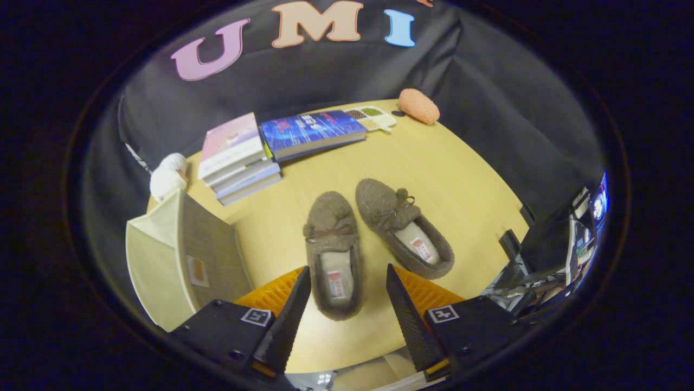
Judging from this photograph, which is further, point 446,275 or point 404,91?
point 404,91

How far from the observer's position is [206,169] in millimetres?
281

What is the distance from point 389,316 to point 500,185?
524mm

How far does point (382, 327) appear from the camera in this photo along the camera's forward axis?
21.6cm

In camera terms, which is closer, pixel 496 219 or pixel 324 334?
pixel 324 334

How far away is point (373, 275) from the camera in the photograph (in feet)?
0.893

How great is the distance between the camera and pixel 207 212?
0.214m

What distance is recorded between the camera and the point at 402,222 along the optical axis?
0.835 ft

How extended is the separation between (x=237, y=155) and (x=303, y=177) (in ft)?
0.541

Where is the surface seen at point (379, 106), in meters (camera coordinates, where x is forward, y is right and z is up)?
(0.664, 0.120, 0.482)

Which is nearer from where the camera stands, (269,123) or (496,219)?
(496,219)

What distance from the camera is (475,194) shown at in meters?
0.382

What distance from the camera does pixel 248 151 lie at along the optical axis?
31.1cm

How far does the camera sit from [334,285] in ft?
0.686

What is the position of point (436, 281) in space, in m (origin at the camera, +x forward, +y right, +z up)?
(0.263, 0.152, -0.161)

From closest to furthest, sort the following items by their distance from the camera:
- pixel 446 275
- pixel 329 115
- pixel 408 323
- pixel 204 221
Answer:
pixel 408 323, pixel 204 221, pixel 446 275, pixel 329 115

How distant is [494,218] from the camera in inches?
13.42

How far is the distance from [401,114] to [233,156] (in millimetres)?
617

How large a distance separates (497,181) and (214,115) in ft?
3.505

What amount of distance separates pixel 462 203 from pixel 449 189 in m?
0.051

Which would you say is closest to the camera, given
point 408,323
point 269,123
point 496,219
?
point 408,323

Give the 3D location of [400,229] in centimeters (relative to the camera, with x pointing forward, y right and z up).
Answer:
(26.0, 7.5, -4.8)

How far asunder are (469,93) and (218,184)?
122.9 centimetres
